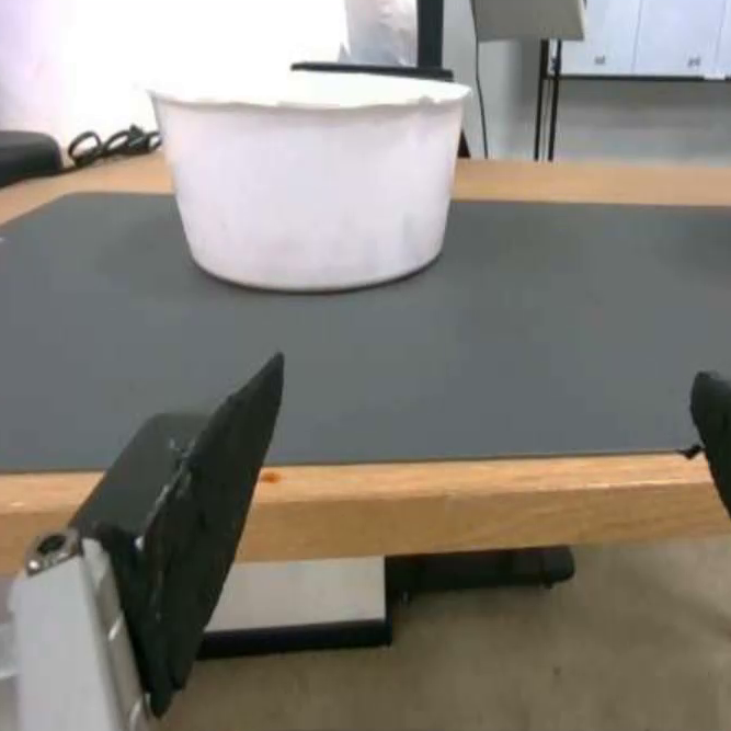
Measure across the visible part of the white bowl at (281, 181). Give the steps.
Physical span ≈ 18.4 cm
Endpoints: (174, 181), (452, 181)
Apparent span = 452 - 174 = 278 px
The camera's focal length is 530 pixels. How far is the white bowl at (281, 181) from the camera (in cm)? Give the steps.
Depth = focal length × physical span / apparent span = 530 × 18.4 / 278 = 35.1 cm
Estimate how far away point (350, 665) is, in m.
1.10
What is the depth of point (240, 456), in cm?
10.8
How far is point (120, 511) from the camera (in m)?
0.08
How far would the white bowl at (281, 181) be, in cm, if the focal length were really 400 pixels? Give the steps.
Depth = focal length × physical span / apparent span = 400 × 18.4 / 278 = 26.5 cm
